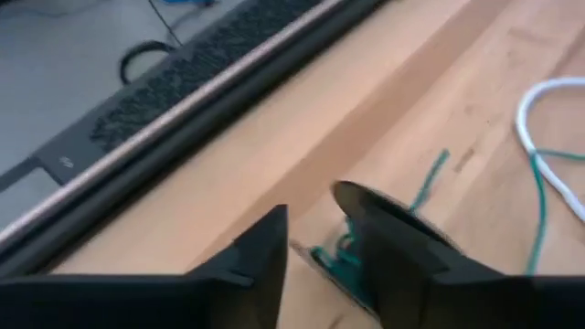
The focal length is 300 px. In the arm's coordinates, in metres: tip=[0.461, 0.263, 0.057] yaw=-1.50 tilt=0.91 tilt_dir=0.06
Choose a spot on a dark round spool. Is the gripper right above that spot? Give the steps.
Dark round spool: pixel (352, 196)
Where the gripper would land: (313, 259)
Error right in the picture ≈ 0.011 m
Error up in the picture ≈ 0.006 m
Picture right, in the arm's axes = (cos(yaw), sin(yaw)) = (cos(-1.50), sin(-1.50)) = (0.071, -0.997)
Picture up, in the arm's axes = (-sin(yaw), cos(yaw)) = (0.997, 0.071)
Move = error right · picture right + error up · picture up = 0.011 · (0.071, -0.997) + 0.006 · (0.997, 0.071) = (0.007, -0.011) m
New position = tip + move = (0.461, 0.263) + (0.007, -0.011) = (0.468, 0.252) m
Distance to move = √(0.007² + (-0.011)²) = 0.013 m
Lined up (within 0.02 m)? 0.013 < 0.02, so yes
